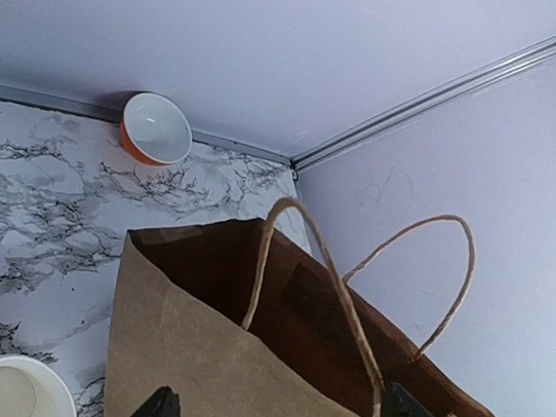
Input: the depth at the spot at (397, 55)? Answer in inches.
Output: 21.1 in
Input: the depth at the spot at (76, 357)? Answer in inches.
Output: 12.6 in
Input: the depth at the spot at (45, 239)? Answer in inches.
Output: 13.5 in
Input: the depth at the spot at (550, 320)? Answer in inches.
Output: 19.6 in
Input: the depth at the spot at (18, 401)? Answer in inches.
Output: 9.3 in
Input: the depth at the spot at (10, 96)? Answer in inches.
Output: 13.7 in
Input: Can you tell how far the spot at (549, 347) is from the camera? Answer in inches.
Output: 19.3 in
